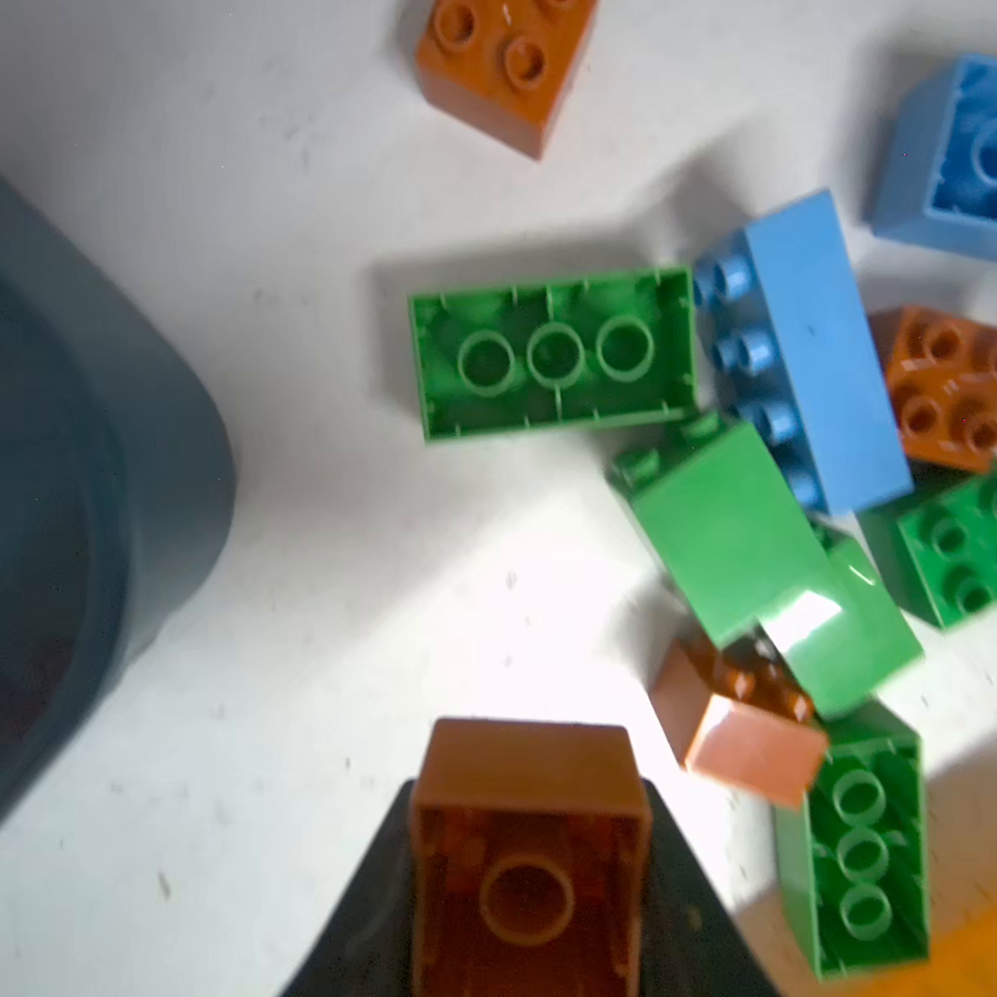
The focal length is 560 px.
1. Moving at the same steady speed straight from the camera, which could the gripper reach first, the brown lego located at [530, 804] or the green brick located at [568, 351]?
the brown lego
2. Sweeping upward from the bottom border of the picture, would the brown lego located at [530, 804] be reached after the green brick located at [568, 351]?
no
